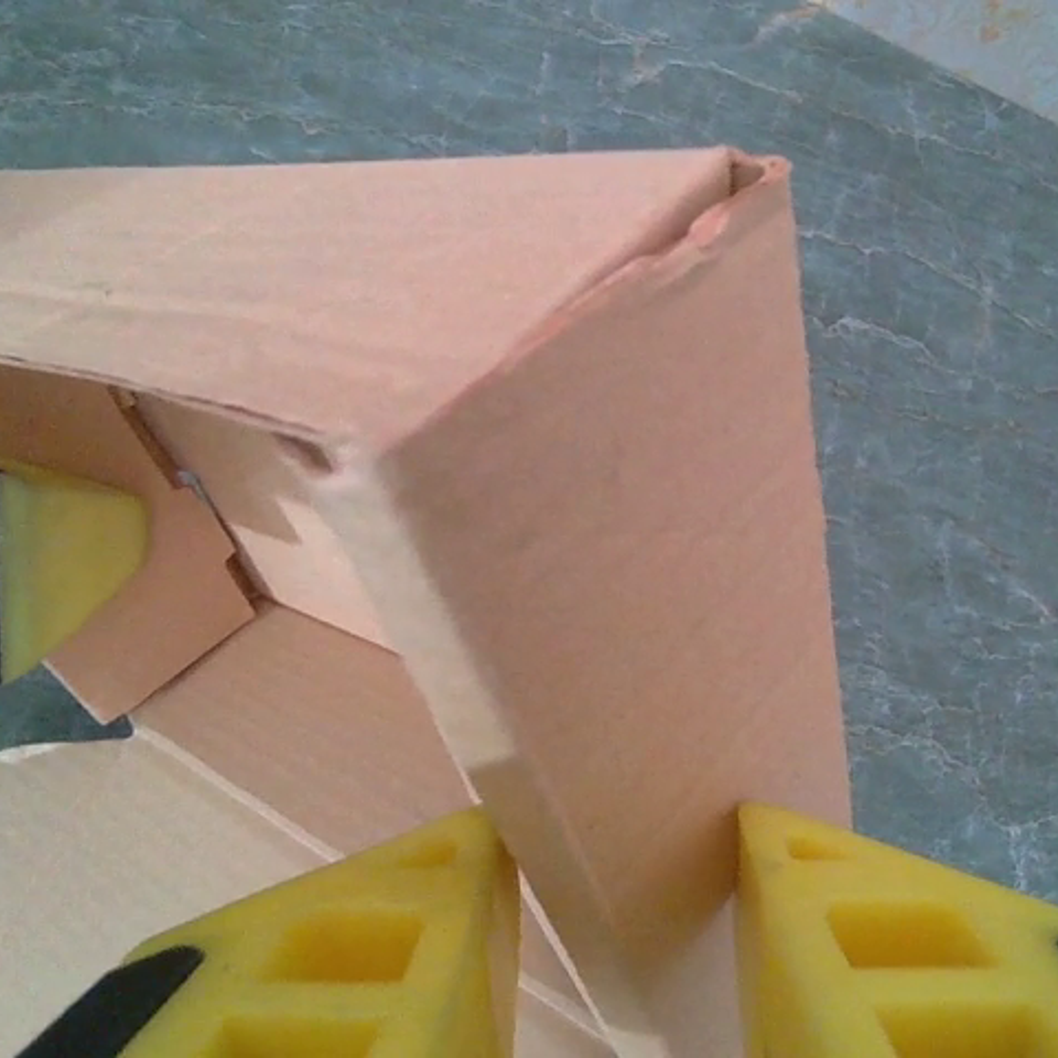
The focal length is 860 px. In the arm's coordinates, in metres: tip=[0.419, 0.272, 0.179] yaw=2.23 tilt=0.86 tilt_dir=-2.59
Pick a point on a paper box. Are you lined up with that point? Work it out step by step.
Paper box: at (633, 554)
Going straight down, the gripper lands at: (622, 845)
Error right in the image ~ -0.003 m
Error up in the image ~ 0.022 m
Image right, in the arm's axes = (cos(yaw), sin(yaw)) = (cos(2.23), sin(2.23)) = (-0.612, 0.790)
Image up, in the arm's axes = (-sin(yaw), cos(yaw)) = (-0.790, -0.612)
Move = error right * image right + error up * image up = -0.003 * (-0.612, 0.790) + 0.022 * (-0.790, -0.612) = (-0.016, -0.016) m
Target = tip + move = (0.419, 0.272) + (-0.016, -0.016) = (0.403, 0.256) m
Length of the move = sqrt((-0.016)**2 + (-0.016)**2) = 0.023 m
Lined up (within 0.02 m)? 0.023 >= 0.02, so no
